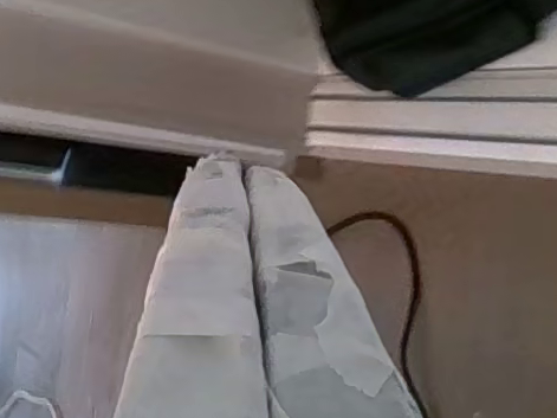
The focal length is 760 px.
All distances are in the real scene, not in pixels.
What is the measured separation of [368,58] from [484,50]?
0.121 metres

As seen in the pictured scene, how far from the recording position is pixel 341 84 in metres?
1.016

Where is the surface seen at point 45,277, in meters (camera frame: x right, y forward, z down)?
(-0.585, 1.839, 0.172)

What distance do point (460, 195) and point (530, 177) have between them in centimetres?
9.0

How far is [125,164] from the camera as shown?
1.082 m

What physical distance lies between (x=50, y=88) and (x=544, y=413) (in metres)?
0.639

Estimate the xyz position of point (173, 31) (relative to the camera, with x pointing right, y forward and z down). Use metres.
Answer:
(-0.126, 0.888, -0.207)

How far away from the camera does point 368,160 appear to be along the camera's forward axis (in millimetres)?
1041

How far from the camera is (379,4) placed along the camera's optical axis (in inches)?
33.50

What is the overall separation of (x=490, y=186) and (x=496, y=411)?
0.255 m

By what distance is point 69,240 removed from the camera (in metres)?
1.761

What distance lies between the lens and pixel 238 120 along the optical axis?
97.7cm

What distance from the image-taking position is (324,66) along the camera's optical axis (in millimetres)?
1036

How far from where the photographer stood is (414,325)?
984 mm

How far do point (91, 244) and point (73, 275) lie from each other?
12.5cm

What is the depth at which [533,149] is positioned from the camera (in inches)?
31.74

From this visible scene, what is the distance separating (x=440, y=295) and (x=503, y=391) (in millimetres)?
134

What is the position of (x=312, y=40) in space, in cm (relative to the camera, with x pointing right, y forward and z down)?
(4.0, 101.9, -21.9)
